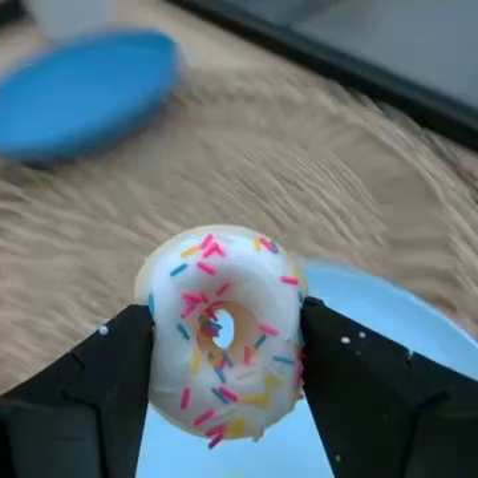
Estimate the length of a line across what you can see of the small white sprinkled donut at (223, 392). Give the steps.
True size ~ 4.7 cm
Edges: (211, 227), (242, 437)
Apparent size = sqrt((242 - 211)**2 + (437 - 227)**2) = 212 px
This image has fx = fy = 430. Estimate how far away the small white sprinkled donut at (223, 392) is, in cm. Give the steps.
Distance from the camera = focal length * true size / apparent size = 430 * 4.7 / 212 = 9.5 cm
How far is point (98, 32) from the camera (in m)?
0.52
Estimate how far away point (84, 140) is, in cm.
31.1
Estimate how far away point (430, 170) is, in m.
0.28
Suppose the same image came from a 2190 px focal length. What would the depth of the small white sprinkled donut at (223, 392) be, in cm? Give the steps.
Distance from the camera = focal length * true size / apparent size = 2190 * 4.7 / 212 = 48.6 cm
